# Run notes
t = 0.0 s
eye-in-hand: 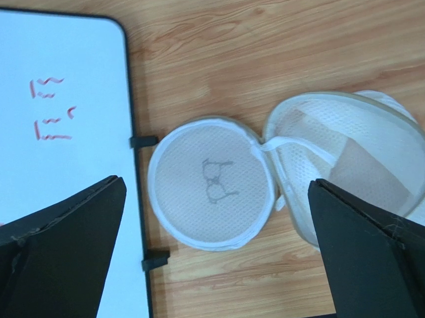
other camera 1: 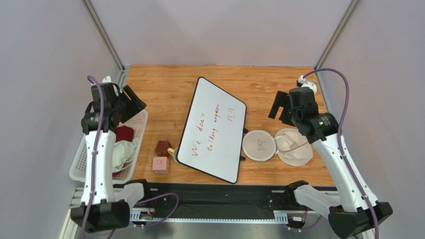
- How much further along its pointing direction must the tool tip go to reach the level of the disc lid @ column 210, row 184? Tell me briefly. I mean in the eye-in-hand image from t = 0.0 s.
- 13.1 cm more.
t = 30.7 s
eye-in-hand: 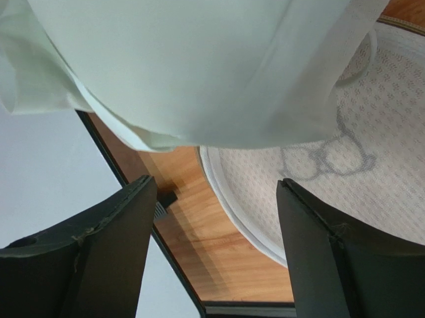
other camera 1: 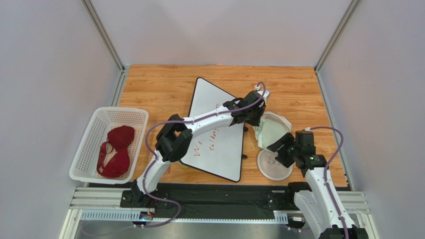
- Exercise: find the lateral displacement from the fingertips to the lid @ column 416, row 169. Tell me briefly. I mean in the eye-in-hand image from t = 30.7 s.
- It's 9.5 cm to the right.
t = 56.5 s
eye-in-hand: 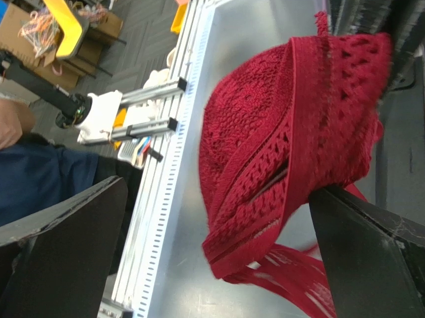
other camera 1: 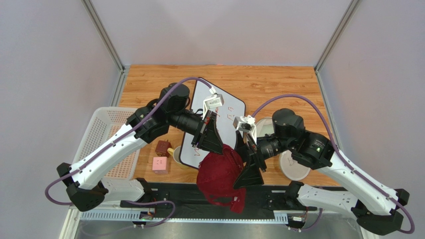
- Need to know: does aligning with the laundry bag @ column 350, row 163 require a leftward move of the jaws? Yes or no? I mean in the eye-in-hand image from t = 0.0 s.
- No.
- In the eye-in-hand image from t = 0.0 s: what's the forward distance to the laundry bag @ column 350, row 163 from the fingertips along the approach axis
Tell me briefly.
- It's 11.1 cm.
